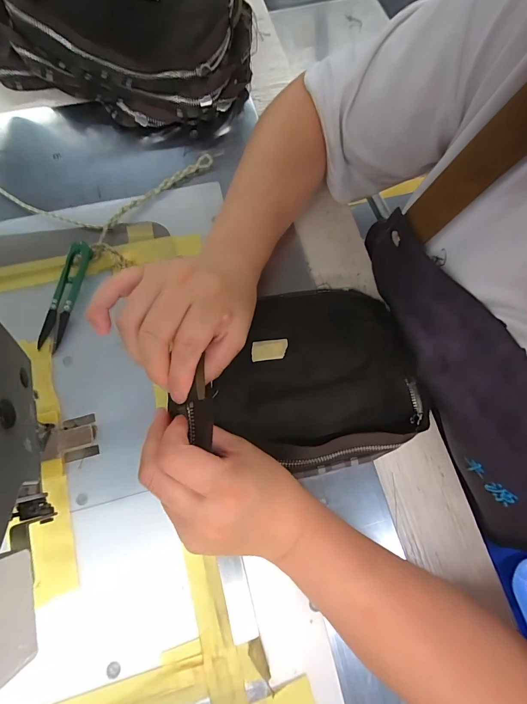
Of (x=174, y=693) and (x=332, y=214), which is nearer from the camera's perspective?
(x=174, y=693)

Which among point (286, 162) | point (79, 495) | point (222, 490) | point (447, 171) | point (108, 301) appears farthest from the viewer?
point (286, 162)

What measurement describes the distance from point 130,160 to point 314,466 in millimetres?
361

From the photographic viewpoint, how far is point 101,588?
25.7cm

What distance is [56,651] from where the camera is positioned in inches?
9.54

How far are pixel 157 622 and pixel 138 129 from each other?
0.466 meters

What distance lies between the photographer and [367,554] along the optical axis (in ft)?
0.757

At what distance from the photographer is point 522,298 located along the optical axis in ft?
0.718

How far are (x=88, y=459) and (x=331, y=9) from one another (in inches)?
42.81

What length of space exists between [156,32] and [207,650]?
0.585m

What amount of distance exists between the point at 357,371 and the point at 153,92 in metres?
0.371

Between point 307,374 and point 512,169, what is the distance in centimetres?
19.6

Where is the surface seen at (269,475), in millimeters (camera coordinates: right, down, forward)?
(4, 76, 212)

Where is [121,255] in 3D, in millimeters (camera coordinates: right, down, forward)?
(-136, -92, 327)

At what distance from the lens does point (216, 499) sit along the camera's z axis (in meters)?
0.184

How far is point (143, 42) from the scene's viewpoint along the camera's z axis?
0.376 m

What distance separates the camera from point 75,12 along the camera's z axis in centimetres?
35.9

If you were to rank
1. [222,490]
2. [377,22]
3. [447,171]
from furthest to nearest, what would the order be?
[377,22]
[447,171]
[222,490]

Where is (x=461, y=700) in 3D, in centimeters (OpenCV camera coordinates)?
(11.2, 19.7, 19.4)

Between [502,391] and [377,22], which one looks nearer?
[502,391]

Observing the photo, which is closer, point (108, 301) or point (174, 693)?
point (108, 301)

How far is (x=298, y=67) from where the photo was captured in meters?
0.730

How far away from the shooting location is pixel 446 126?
9.69 inches
